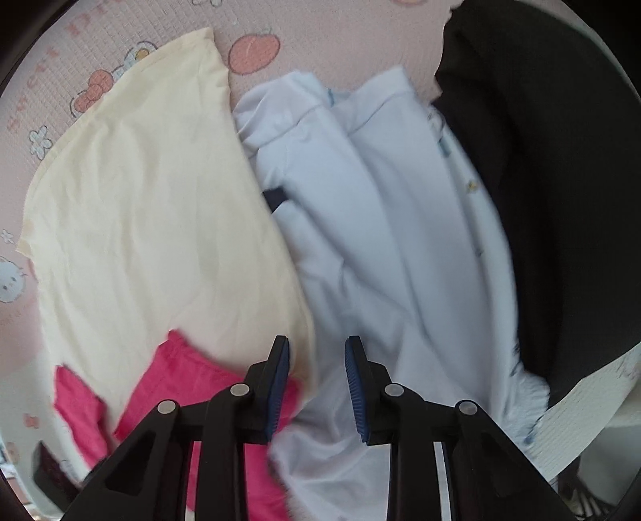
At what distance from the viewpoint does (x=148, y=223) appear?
18.6cm

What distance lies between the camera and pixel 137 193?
188 millimetres

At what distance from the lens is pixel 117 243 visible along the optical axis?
0.196 meters

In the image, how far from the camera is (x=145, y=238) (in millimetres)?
187

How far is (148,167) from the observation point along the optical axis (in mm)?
186

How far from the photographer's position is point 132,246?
193mm

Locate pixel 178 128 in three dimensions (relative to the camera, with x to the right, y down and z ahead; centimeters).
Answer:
(-14.3, -14.5, 18.3)

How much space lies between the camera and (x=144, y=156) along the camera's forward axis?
0.185m

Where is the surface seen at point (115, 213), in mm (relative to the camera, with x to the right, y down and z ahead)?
(-224, -66, 191)

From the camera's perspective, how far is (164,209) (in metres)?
0.181

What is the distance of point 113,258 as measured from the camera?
0.644 ft

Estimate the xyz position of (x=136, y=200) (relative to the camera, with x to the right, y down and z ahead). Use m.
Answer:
(-0.186, -0.074, 0.189)

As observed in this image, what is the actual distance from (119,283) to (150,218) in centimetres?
8.1
